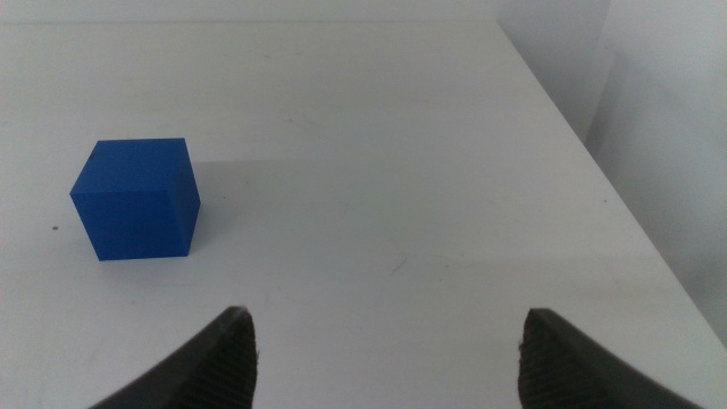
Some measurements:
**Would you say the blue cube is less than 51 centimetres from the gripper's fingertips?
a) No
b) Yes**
b

